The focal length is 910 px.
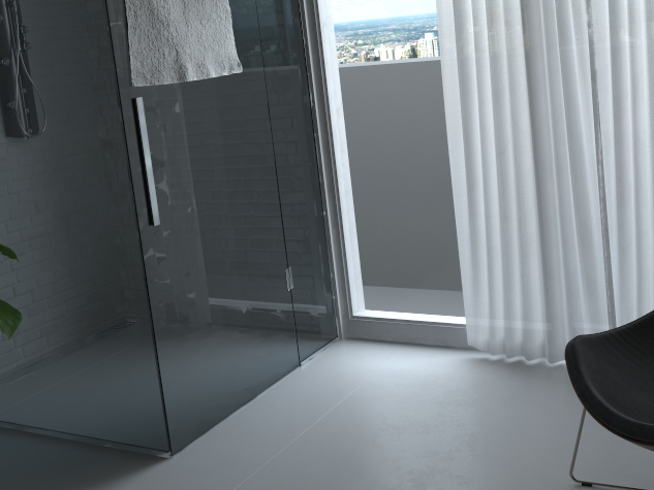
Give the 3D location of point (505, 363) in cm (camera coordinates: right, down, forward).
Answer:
(73, 48, 377)

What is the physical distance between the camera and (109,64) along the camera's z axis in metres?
3.00

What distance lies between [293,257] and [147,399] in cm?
94

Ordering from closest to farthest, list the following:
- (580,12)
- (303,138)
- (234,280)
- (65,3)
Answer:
(65,3), (580,12), (234,280), (303,138)

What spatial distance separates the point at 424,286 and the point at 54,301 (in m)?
1.57

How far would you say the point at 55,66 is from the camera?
123 inches

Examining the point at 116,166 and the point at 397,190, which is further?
the point at 397,190

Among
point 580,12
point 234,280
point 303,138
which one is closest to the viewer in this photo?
point 580,12

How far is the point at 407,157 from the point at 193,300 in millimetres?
1157

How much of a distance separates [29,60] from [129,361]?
3.67ft

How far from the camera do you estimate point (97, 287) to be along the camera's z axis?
3.30 metres

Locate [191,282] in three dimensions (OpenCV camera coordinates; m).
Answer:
(-0.49, 0.13, 3.37)

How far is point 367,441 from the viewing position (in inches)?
128

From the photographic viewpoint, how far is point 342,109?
4044 mm

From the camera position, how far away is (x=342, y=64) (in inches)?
157

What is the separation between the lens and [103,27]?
2.97 meters

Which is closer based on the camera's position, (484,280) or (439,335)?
(484,280)

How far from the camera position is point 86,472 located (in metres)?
3.30

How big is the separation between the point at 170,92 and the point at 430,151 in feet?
3.93

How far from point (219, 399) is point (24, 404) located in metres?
0.79

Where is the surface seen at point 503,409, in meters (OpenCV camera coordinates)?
(0.64, 0.59, 3.37)

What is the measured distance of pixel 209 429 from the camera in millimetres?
3498

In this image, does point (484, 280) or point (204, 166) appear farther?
point (484, 280)
